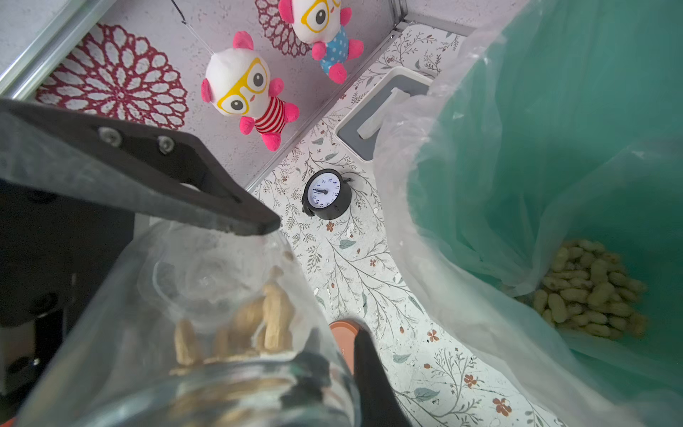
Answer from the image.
Which is nearer the gripper: the black alarm clock at 326,200, or the brown lid at 345,328?
the brown lid
